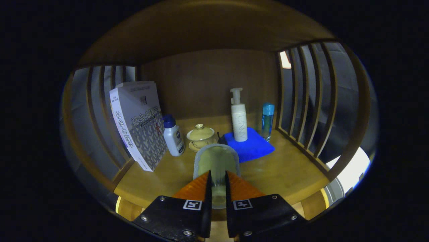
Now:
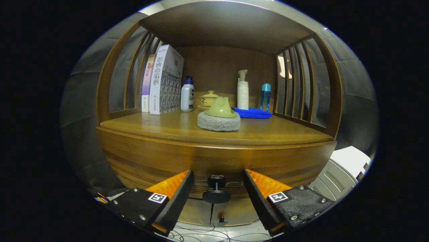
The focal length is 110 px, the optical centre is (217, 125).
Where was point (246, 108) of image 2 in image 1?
[245, 138]
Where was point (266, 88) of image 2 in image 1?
[269, 112]
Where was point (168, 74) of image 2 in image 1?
[140, 125]
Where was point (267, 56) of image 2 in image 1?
[265, 55]
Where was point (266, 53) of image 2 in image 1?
[265, 50]
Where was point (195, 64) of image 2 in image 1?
[172, 83]
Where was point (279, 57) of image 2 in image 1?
[282, 55]
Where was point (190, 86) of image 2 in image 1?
[172, 131]
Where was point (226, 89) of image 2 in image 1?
[218, 110]
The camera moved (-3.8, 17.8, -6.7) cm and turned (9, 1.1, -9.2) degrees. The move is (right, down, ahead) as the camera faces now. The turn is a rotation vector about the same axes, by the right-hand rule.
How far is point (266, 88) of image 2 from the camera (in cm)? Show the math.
Match in image 1: (269, 112)
Lens distortion: too large to triangulate
Estimated depth ≈ 35.2 cm
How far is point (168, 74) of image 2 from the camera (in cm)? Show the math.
Match in image 1: (140, 125)
Lens distortion: too large to triangulate
Estimated depth ≈ 27.3 cm
